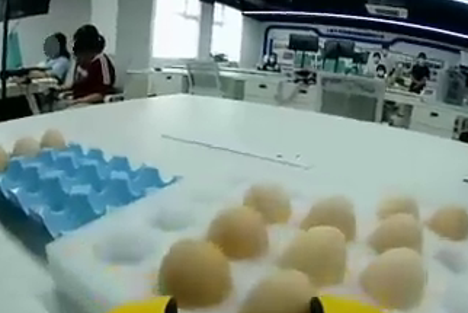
Operator: In terms of depth, which comes first from the camera: the white strip at (284, 13) or the blue egg tray?
Robot: the blue egg tray
Operator: What is the depth value of the brown egg at (237, 232), in inches?
Robot: about 7.4 inches
Operator: Planning a pinch grasp on the brown egg at (237, 232): how wide is it, in inches?
Robot: about 1.5 inches
